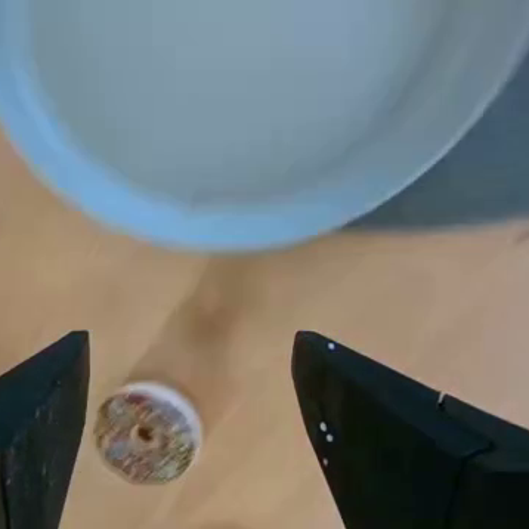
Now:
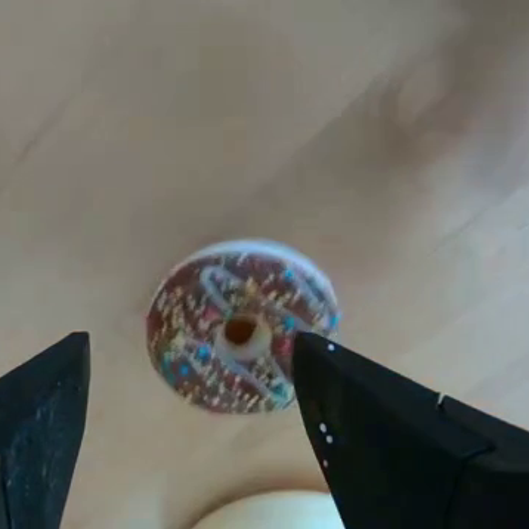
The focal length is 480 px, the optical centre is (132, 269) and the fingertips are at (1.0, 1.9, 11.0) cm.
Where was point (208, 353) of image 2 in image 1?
[125, 445]
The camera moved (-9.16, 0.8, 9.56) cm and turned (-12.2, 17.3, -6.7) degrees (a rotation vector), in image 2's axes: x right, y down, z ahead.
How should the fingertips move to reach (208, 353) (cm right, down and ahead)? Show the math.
Match in image 1: (125, 445)
Lens distortion: small
Corrected for the turn = (125, 445) rotated by (12.2, -17.3, 6.7) degrees = (-36, 331)
Disparity in x = -36 − 208 = -244 px
Pixels from centre = -36 − 132 = -168 px
Depth = (focal length × move right − pixels from centre × move ahead) ÷ disparity = (480 × (-9.16) − (-168) × 9.56) ÷ (-244) = (-4396.8 − (-1606.08)) ÷ (-244) = -2790.72 ÷ (-244) = 11.4 cm
Right of the camera = (x − centre x) × depth ÷ focal length = (208 − 132) × 11.4 ÷ 480 = 1.8 cm
Down from the camera = (y − centre y) × depth ÷ focal length = (353 − 269) × 11.4 ÷ 480 = 2.0 cm
Offset = (right, down, depth) − fingertips = (1.8, 2.0, 11.4) − (1.0, 1.9, 11.0) = (0.8, 0.1, 0.4) cm
Between the fingers? yes
